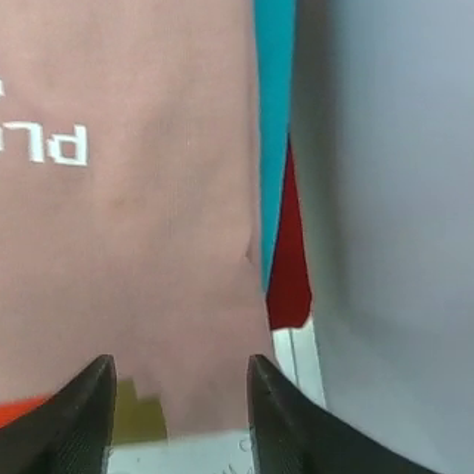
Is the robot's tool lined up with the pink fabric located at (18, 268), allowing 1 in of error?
no

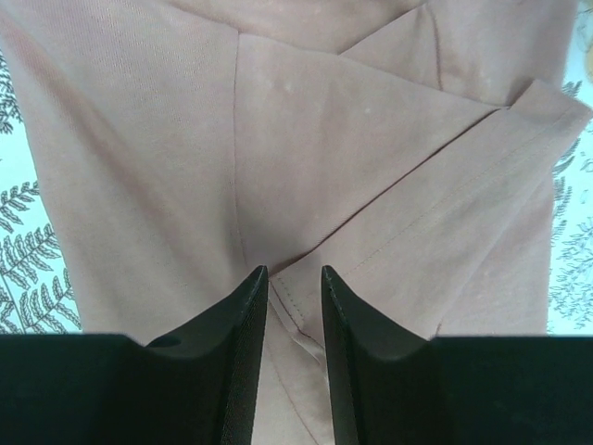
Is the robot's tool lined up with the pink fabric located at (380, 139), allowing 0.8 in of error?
no

